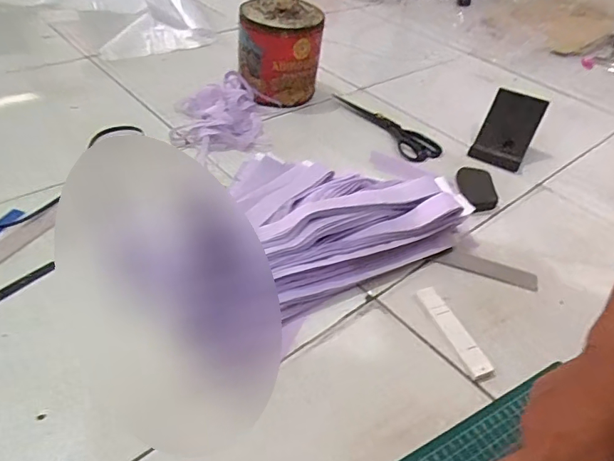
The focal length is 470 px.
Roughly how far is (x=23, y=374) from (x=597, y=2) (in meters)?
1.816

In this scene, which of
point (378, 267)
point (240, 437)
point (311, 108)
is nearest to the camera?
point (240, 437)

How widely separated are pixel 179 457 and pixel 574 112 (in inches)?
40.63

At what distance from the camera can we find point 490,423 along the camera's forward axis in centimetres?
43.5

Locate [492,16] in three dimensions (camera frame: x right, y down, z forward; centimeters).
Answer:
(53.5, -61.8, 136.0)

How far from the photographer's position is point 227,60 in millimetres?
996

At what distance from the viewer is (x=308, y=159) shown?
728 millimetres

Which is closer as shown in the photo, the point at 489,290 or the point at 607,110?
the point at 489,290

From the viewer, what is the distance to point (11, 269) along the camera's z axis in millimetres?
520

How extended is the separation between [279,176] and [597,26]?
56.22 inches

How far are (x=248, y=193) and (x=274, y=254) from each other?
5.66 inches

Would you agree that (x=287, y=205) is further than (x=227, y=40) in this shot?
No

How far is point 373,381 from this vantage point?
0.467 meters

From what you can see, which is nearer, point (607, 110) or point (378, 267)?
point (378, 267)

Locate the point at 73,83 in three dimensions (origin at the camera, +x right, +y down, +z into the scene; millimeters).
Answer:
(-408, -256, 821)

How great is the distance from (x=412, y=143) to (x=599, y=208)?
0.996 feet

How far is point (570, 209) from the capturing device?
72.3 cm

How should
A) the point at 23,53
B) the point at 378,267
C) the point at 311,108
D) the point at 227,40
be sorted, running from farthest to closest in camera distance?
the point at 23,53
the point at 227,40
the point at 311,108
the point at 378,267

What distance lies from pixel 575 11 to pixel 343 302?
1.476 m

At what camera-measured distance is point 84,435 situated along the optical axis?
40.0 cm

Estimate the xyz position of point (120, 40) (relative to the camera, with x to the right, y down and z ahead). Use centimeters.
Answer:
(-39.5, -40.2, 99.8)

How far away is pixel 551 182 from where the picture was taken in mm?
768

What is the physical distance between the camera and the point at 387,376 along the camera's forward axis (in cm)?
47.4
